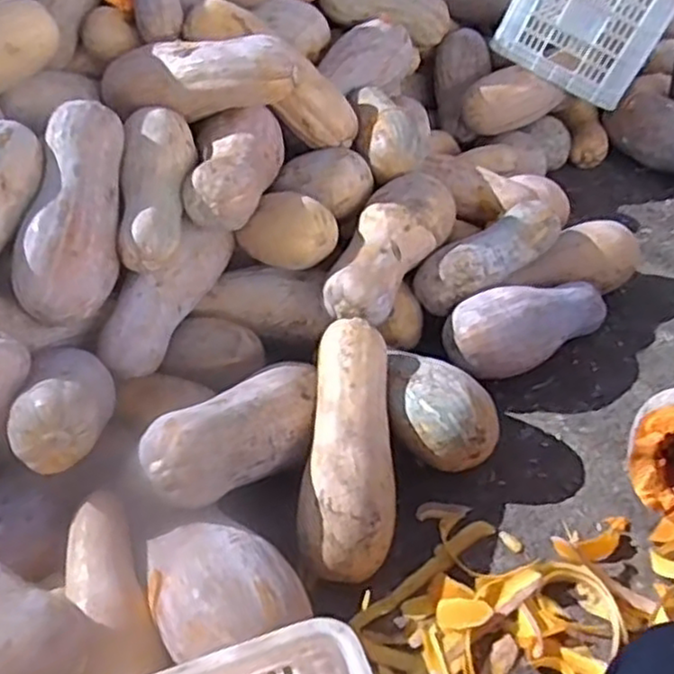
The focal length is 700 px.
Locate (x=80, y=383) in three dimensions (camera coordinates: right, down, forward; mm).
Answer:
(-382, 69, 1045)

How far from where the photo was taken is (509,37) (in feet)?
5.729

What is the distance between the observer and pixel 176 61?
4.427ft

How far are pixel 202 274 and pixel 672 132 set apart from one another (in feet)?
4.442

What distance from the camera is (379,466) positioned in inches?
41.82

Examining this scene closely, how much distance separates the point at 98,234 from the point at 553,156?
1315 millimetres

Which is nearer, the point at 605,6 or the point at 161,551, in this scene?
the point at 161,551

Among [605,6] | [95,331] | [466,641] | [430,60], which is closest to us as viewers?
[466,641]

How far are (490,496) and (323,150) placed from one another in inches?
29.98

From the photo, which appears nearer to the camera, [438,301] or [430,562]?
[430,562]

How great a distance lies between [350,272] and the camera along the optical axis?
4.089ft

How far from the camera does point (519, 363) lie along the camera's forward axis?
124.6cm

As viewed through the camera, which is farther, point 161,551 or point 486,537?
point 486,537

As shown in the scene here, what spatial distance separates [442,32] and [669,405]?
122.2cm

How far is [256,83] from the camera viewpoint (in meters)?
1.288

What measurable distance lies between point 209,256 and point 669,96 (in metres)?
1.433

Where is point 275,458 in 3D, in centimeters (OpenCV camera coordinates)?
(-9.6, 18.8, 109.2)

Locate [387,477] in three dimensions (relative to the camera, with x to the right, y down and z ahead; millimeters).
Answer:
(75, 211, 1063)

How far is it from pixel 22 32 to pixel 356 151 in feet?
2.231

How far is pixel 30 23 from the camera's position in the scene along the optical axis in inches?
50.78

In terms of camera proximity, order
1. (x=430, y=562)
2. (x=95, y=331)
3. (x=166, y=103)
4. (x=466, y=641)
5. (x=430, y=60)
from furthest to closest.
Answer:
(x=430, y=60) > (x=166, y=103) > (x=95, y=331) > (x=430, y=562) > (x=466, y=641)

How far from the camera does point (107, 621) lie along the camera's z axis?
0.893m

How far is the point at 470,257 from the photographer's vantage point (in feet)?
4.423
